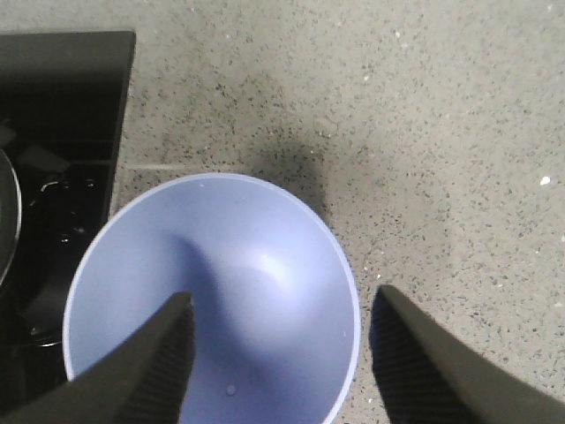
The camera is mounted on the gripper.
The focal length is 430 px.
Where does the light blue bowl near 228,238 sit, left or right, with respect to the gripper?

left

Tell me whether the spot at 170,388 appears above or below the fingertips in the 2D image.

below

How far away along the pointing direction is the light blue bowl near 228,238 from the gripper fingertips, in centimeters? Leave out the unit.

15.8

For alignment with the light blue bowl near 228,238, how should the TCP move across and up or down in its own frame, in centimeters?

3.6 to the left, 5.0 down

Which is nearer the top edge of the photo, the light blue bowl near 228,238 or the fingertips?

the light blue bowl near 228,238

